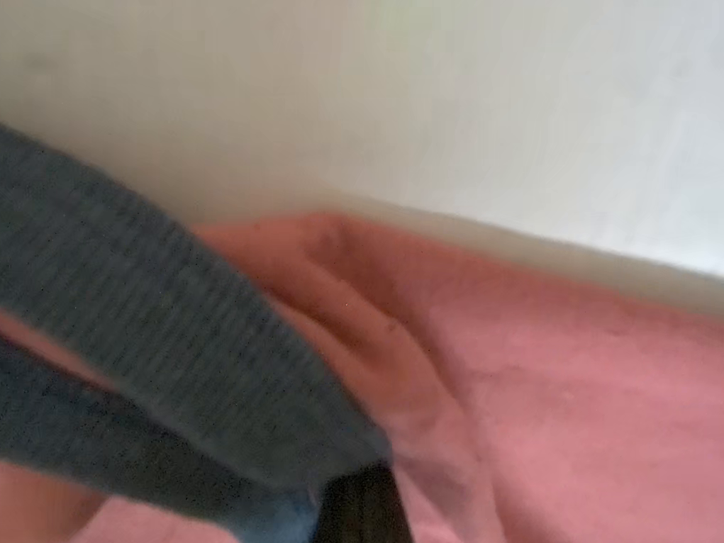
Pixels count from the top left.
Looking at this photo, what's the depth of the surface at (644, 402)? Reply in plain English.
Depth: 10 cm.

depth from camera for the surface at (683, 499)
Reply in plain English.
11 cm from the camera.

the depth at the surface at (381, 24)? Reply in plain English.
Roughly 6 cm from the viewpoint.

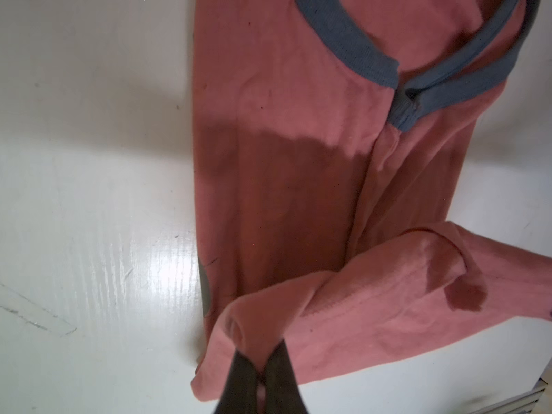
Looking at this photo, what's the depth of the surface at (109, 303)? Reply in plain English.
Depth: 15 cm.

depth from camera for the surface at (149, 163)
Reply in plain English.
13 cm from the camera.

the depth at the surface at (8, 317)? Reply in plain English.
Roughly 13 cm from the viewpoint.

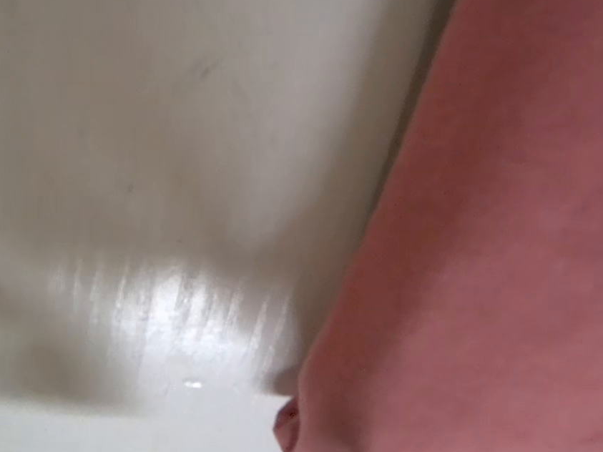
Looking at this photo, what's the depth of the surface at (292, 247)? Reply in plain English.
Depth: 10 cm.

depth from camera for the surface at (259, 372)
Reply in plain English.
11 cm from the camera.

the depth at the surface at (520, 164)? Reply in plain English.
Roughly 10 cm from the viewpoint.

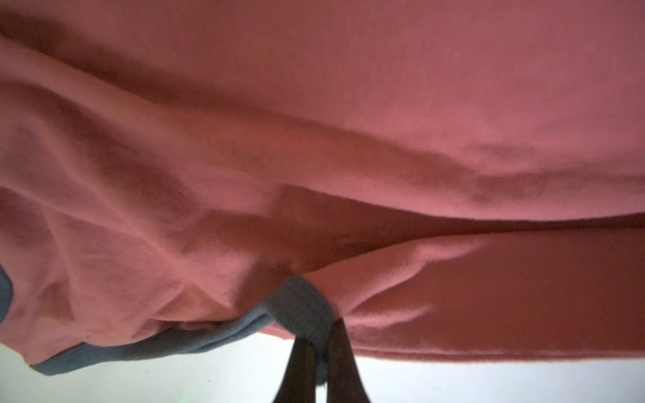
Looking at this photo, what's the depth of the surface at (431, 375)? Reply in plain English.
Depth: 20 cm.

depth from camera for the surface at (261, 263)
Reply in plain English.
12 cm from the camera.

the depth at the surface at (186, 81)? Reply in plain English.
Roughly 9 cm from the viewpoint.

